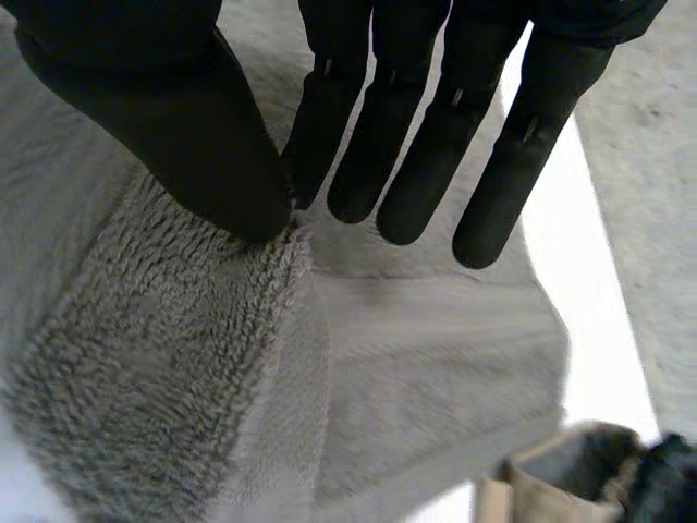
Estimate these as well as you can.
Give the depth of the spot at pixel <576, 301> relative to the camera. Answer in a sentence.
Its depth is about 14.8 inches.

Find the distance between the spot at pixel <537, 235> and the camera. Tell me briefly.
Approximately 13.4 inches.

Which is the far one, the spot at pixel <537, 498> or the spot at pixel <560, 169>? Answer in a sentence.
The farther one is the spot at pixel <560, 169>.

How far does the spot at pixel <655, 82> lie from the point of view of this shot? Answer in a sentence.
Its depth is about 18.5 inches.

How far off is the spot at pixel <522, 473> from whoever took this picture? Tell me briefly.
Close to 8.0 inches.

